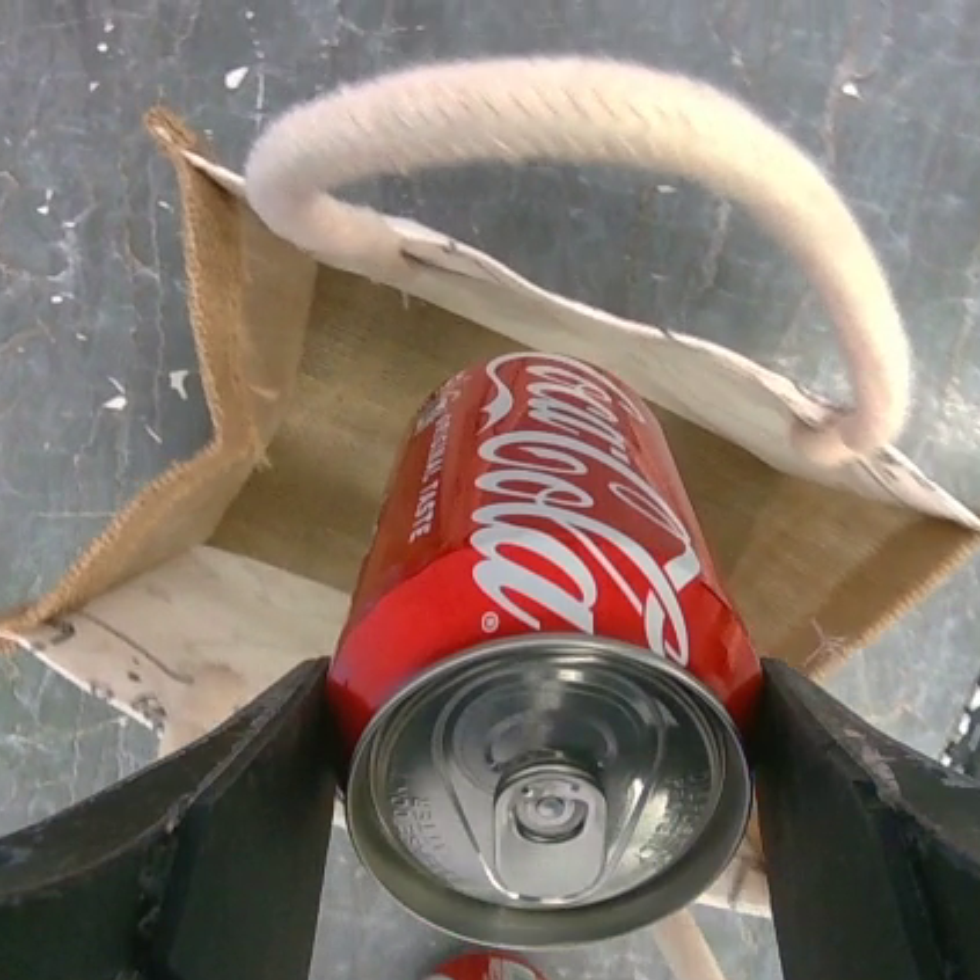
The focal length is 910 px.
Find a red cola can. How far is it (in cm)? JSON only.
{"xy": [550, 673], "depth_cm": 11.1}
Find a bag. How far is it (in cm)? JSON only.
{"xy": [339, 311], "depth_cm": 33.9}
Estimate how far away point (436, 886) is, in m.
0.127
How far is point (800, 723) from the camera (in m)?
0.112
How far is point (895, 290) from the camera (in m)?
0.355
